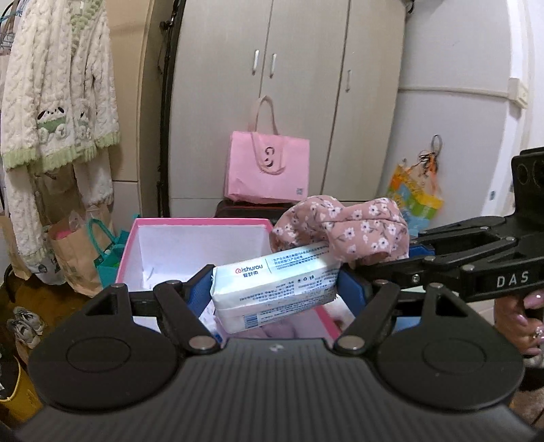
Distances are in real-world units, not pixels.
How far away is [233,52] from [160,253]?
2.754 feet

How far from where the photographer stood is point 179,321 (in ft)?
0.233

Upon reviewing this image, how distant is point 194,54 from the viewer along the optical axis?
2.666ft

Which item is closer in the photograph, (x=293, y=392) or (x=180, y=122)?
(x=293, y=392)

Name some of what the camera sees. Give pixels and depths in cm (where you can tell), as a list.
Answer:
- pink tote bag (268, 170): 96.9 cm
- white tissue pack (272, 286): 13.1 cm
- scrunchie (343, 227): 12.5 cm
- knitted cardigan (57, 92)
- open pink box (200, 222): 36.3 cm

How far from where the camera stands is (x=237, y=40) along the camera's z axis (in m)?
0.828

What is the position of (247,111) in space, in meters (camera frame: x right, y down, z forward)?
(-0.109, -0.396, 0.965)

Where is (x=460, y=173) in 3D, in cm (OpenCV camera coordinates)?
(70.5, -13.6, 76.4)

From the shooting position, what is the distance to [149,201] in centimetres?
118.7

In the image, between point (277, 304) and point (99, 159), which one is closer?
point (277, 304)

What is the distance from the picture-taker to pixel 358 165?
1.214 m

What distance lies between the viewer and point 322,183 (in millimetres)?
1202

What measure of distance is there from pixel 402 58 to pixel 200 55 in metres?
1.028

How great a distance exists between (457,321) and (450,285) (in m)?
0.055

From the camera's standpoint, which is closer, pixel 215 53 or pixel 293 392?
pixel 293 392

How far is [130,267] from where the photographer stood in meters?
0.278

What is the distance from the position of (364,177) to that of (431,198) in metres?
0.453

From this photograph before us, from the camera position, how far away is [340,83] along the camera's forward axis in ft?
3.303
